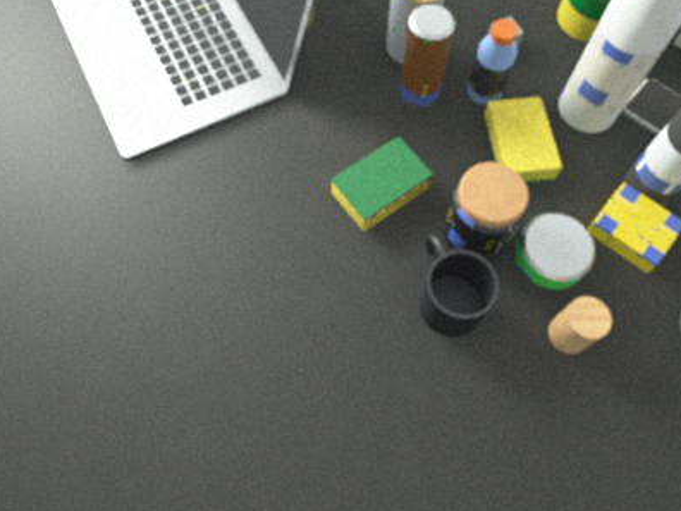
i need the depth for the jar at [485, 210]
I need it in centimeters. Return JSON.
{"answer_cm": 62.6}
i need the depth for the spot at pixel [475, 222]
I need it in centimeters. Return JSON.
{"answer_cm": 63.8}
i need the depth for the spot at pixel [552, 200]
I need it in centimeters. Return JSON.
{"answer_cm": 75.1}
i need the depth for the sponge at [523, 138]
I need it in centimeters. Return JSON.
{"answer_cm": 74.8}
i need the depth for the spot at pixel [540, 418]
I need it in centimeters. Return JSON.
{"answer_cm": 65.1}
i need the depth for the spot at pixel [398, 88]
I need it in centimeters. Return JSON.
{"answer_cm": 81.6}
Roughly how far is the sponge at [523, 138] from the spot at pixel [633, 40] in the actual scene, in centimeters? Return JSON.
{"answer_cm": 16.6}
